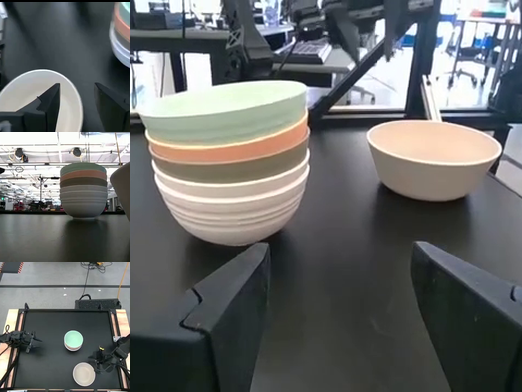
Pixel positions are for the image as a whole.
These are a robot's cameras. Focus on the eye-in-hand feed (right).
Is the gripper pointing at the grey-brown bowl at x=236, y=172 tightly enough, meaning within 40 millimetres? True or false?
False
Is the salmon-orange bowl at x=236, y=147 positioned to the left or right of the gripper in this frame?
Left!
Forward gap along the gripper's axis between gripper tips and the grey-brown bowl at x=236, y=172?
190 millimetres ahead.
